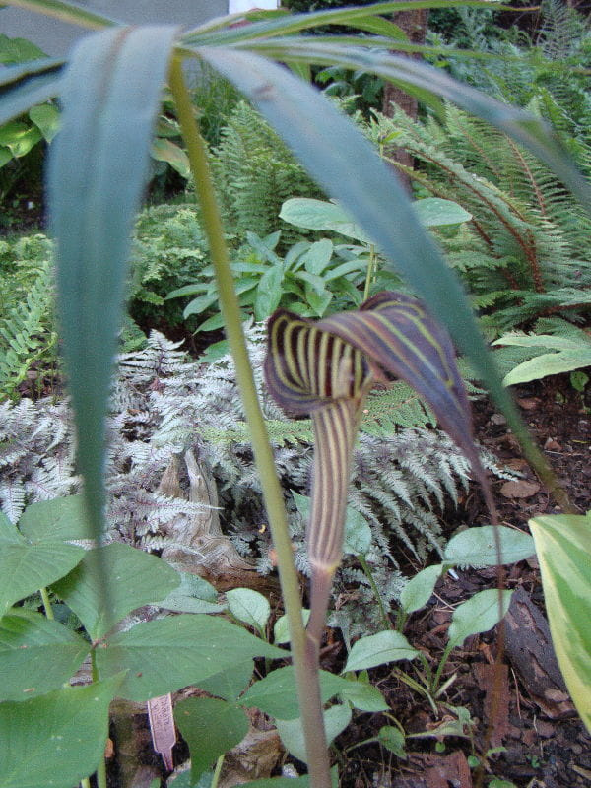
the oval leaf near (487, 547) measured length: 3 inches
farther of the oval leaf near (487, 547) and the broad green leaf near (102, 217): The oval leaf
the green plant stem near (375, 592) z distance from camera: 31 inches
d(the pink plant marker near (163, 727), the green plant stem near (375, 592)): 9 inches
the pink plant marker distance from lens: 26 inches
